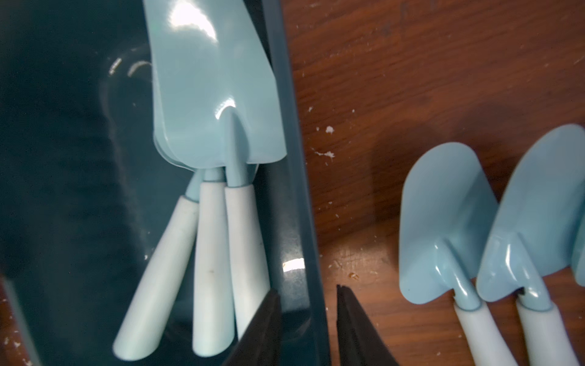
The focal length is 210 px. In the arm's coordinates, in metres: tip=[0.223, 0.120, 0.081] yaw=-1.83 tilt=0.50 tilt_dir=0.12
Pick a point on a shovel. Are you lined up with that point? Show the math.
Shovel: pixel (449, 205)
Where the gripper would land: (317, 256)
Error right in the picture ≈ 0.084 m
Error up in the picture ≈ 0.040 m
Picture right, in the arm's axes = (cos(yaw), sin(yaw)) = (cos(-1.83), sin(-1.83)) = (-0.256, -0.967)
Picture up, in the arm's axes = (-sin(yaw), cos(yaw)) = (0.967, -0.256)
Move = error right × picture right + error up × picture up = 0.084 × (-0.256, -0.967) + 0.040 × (0.967, -0.256) = (0.017, -0.091) m
Goal = tip + move = (0.223, 0.120) + (0.017, -0.091) = (0.240, 0.029) m
Distance to move = √(0.017² + (-0.091)²) = 0.093 m
Lined up (within 0.02 m)? 0.093 ≥ 0.02, so no
